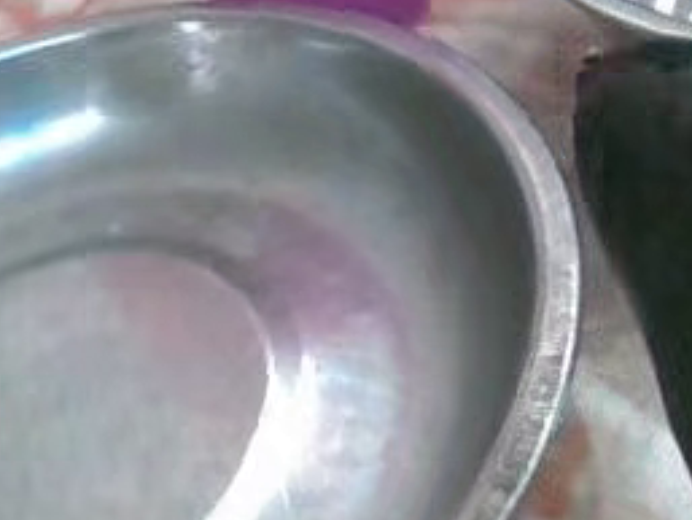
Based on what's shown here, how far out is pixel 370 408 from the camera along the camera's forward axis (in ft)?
0.57

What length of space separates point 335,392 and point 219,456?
0.02 metres

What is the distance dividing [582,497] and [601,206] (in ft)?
0.22

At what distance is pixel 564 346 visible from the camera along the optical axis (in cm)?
13.7

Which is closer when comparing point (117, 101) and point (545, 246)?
point (545, 246)

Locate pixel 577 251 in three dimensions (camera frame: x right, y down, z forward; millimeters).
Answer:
(31, -1, 150)

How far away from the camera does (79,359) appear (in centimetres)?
19.6

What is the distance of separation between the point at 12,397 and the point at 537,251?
3.98 inches

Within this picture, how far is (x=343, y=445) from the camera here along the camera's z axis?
6.72 inches

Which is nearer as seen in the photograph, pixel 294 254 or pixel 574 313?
pixel 574 313

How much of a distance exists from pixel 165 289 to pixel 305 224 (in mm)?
30

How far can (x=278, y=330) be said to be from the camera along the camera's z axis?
0.19 metres

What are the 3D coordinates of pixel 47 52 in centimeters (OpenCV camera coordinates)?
(-6.4, -4.4, 22.3)

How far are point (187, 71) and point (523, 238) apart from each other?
93mm

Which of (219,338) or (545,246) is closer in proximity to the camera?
(545,246)

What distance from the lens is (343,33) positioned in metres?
0.20

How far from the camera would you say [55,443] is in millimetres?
183

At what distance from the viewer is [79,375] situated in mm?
193

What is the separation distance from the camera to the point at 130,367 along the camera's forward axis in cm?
19.2

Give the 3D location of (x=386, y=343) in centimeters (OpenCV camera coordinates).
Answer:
(0.6, 1.4, 18.1)

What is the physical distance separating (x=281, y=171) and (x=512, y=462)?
100mm
